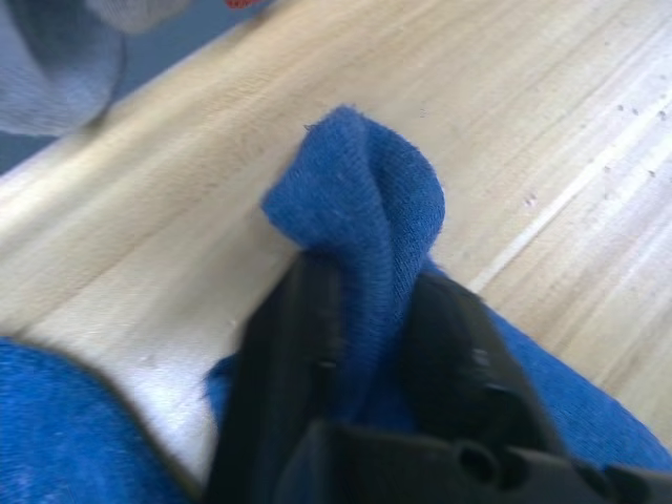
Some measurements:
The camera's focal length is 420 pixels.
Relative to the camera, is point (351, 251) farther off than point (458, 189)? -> No.
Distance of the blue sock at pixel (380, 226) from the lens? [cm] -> 8.0 cm.
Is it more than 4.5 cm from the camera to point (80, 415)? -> Yes.
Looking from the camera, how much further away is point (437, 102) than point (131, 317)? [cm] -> 3.5 cm.
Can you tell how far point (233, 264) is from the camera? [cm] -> 11.2 cm.
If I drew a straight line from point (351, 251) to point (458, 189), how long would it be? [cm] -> 6.8 cm.
